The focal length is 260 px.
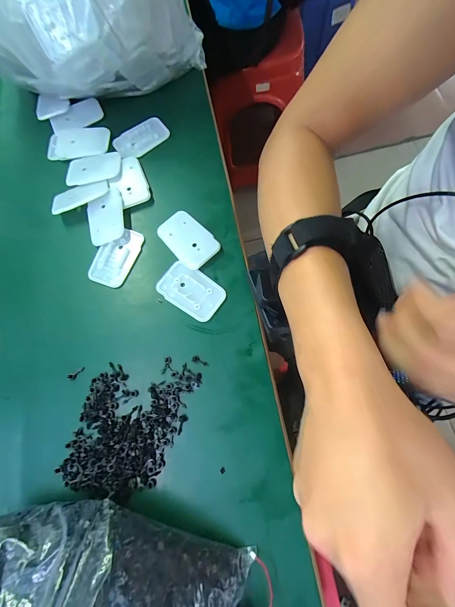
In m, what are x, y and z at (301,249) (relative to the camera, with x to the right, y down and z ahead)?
(0.050, -0.036, 0.178)

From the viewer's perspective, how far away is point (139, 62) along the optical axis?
304 mm

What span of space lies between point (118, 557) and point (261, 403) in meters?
0.147

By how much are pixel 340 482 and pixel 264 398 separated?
0.402 ft

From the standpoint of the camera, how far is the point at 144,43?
29.2 centimetres

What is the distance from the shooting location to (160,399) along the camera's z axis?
0.250 metres

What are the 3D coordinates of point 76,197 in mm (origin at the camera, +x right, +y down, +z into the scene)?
(-177, -124, 308)

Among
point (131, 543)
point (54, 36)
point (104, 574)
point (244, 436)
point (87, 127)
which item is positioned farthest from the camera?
point (87, 127)

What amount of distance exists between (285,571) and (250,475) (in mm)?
72

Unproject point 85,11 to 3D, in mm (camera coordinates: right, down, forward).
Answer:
(-132, -273, 246)

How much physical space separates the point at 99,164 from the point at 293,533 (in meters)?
0.435

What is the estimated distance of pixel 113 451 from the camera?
23.6 cm

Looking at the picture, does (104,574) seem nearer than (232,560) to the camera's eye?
Yes

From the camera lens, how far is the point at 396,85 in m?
0.190

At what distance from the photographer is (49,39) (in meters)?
0.265

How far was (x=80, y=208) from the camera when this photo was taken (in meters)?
0.306

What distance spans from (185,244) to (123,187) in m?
0.109

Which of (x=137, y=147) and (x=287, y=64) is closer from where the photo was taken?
(x=137, y=147)

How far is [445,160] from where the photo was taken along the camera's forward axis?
247mm

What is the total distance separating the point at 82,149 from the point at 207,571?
0.448m

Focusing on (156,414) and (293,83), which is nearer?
(156,414)

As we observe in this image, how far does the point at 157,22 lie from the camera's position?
0.298 metres

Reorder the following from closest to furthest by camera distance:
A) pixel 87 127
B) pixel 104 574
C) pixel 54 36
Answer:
pixel 104 574 < pixel 54 36 < pixel 87 127
